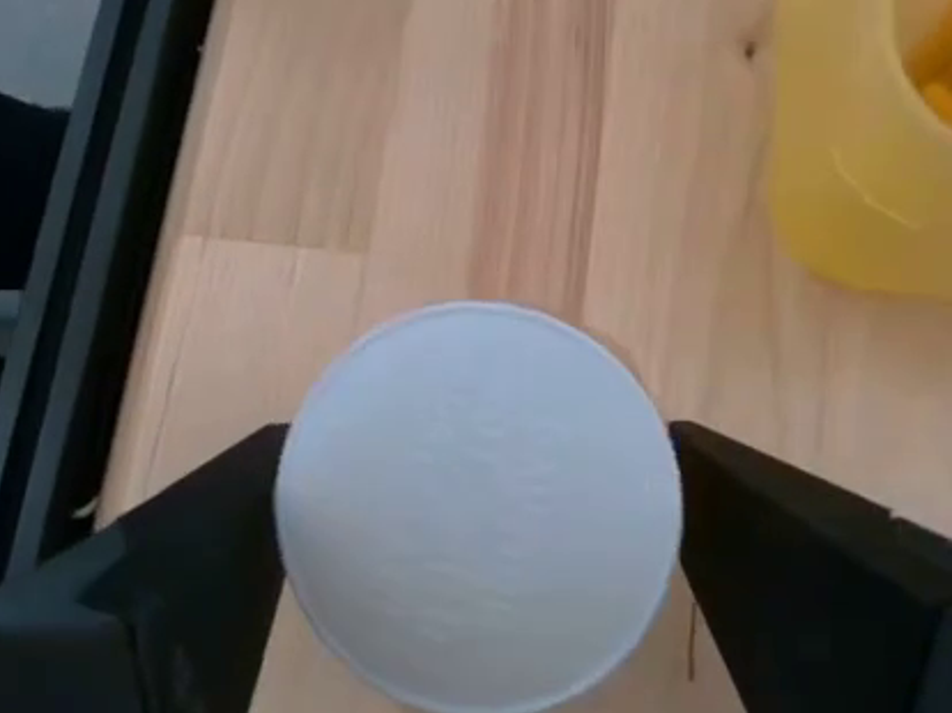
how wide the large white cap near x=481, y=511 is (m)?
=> It measures about 0.040 m.
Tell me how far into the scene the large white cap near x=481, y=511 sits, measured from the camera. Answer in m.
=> It's about 0.073 m away.
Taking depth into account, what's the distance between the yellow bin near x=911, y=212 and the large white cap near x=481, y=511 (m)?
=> Around 0.081 m.
